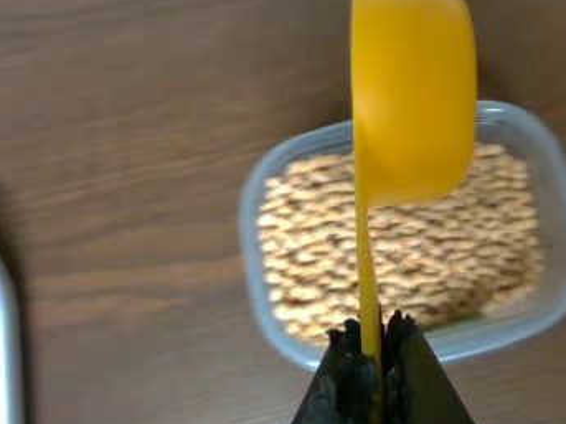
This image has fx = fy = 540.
The surface at 35,322 and the surface at 27,264 are 4 cm apart.
The camera depth at the surface at 27,264 is 36 cm.
Seen from the camera, the surface at 75,216 lies at a depth of 36 cm.
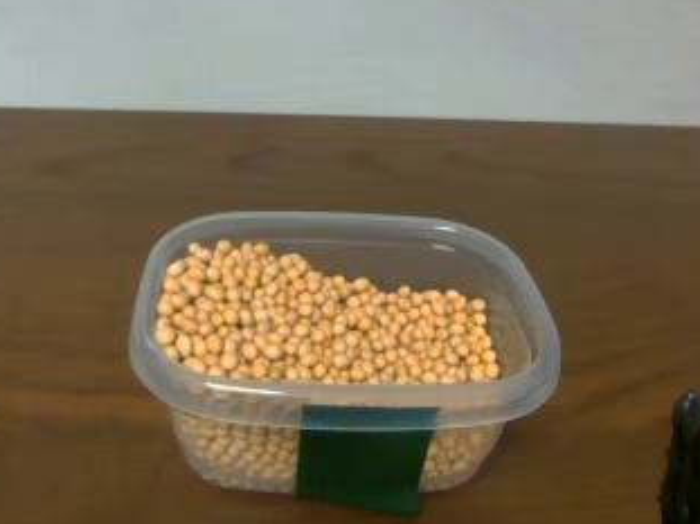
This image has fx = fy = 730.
The surface at 142,464 and the surface at 561,475 are 17 cm apart.
The camera depth at the surface at 5,336 is 35 cm.
Seen from the camera, the surface at 644,147 lies at a depth of 63 cm.
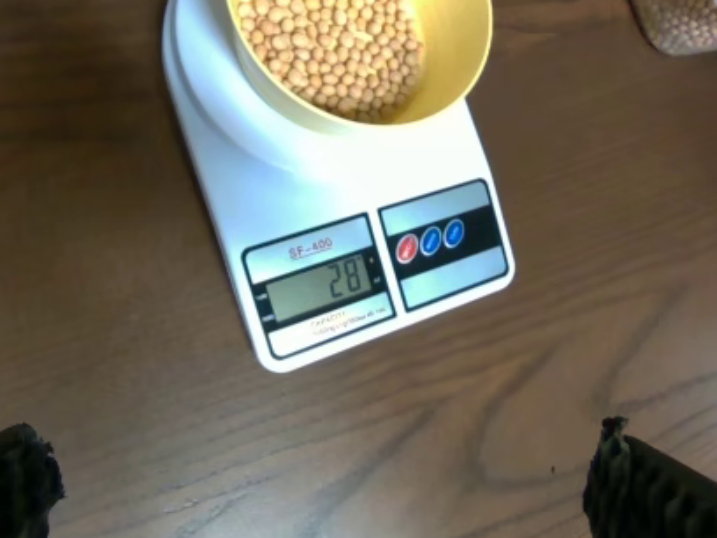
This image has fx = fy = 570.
The surface at 433,345 and the surface at 343,498 are 9 cm apart.
The camera depth at the surface at 396,466 is 30 cm.
Seen from the camera, the surface at 449,313 lies at a depth of 32 cm.
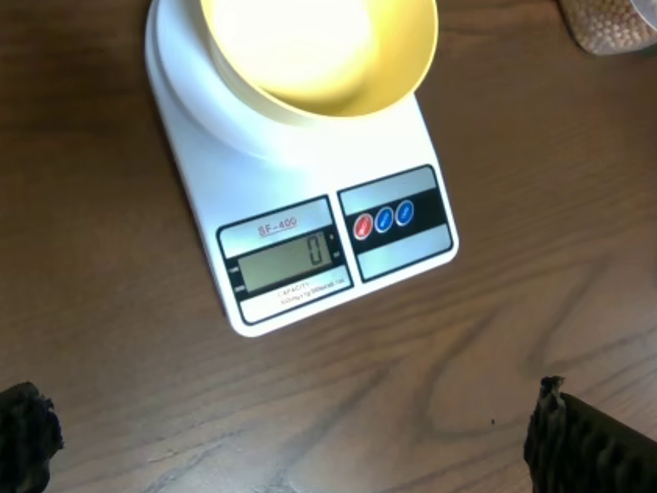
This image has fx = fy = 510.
The surface at 626,364 and the surface at 395,339 are 19 cm apart.
The camera depth at the surface at 244,290 is 27 cm.
Seen from the camera, the surface at 493,331 lies at a depth of 34 cm.
